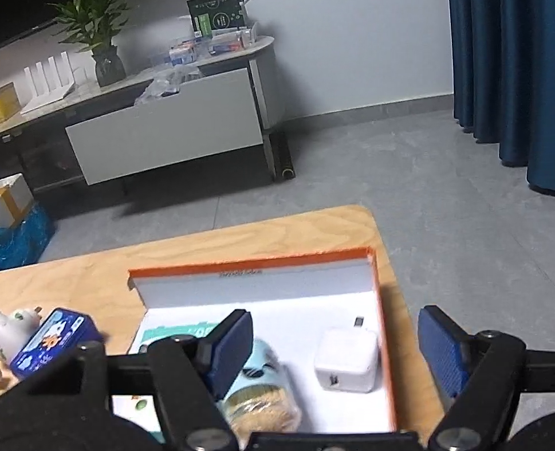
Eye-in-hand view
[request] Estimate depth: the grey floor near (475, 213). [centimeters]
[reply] 103.7 centimeters
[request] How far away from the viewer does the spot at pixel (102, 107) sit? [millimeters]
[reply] 1255 millimeters
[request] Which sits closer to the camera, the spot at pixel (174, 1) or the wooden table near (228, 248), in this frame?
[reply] the wooden table near (228, 248)
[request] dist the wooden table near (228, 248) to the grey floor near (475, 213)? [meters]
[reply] 0.807 meters
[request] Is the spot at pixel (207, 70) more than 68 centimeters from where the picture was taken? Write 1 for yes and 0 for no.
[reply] 1
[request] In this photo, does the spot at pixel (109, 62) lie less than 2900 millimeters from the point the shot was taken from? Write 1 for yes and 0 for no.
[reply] 1
